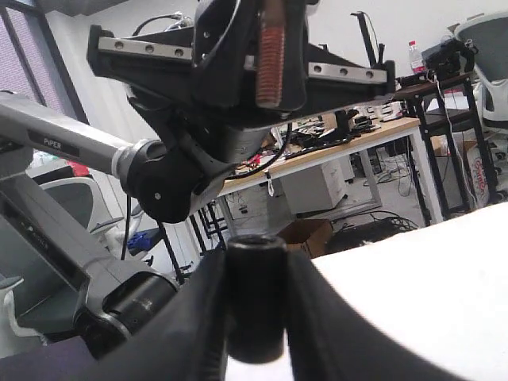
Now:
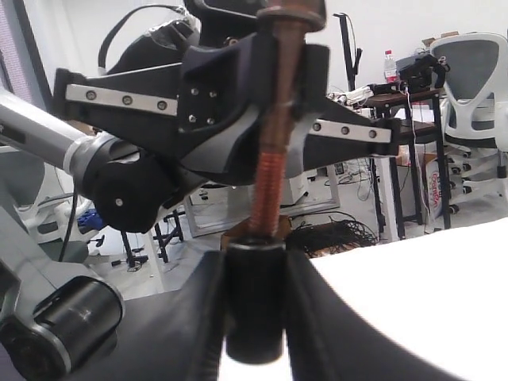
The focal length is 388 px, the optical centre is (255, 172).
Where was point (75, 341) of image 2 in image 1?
[142, 327]
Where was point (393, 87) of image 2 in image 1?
[421, 77]
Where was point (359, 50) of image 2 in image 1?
[381, 45]
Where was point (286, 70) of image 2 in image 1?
moved
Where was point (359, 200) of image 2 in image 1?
[400, 196]
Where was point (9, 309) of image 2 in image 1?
[81, 302]
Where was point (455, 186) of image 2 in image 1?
[501, 172]
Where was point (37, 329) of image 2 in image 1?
[106, 318]
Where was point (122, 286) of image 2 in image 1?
hidden
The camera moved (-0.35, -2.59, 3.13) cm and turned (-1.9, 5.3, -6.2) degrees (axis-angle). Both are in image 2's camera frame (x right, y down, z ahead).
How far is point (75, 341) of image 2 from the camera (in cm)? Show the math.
Match in image 1: (142, 327)
Lens distortion: small
Corrected for the turn = (142, 327) rotated by (1.9, -5.3, 6.2) degrees = (88, 302)
Shift in y = 302 - 341 = -39 px
Pixels from centre = 302 - 172 = 130 px
Depth = (focal length * move down - pixels from centre * move ahead) / shift = (388 * (-2.59) - 130 * 3.13) / (-39) = (-1004.92 - 406.9) / (-39) = -1411.82 / (-39) = 36.2 cm
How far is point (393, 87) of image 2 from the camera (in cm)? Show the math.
Match in image 1: (421, 77)
Lens distortion: small
Corrected for the turn = (421, 77) rotated by (1.9, -5.3, 6.2) degrees = (391, 83)
Shift in y = 83 - 87 = -4 px, too small to triangulate
Depth by eye: about 198.0 cm
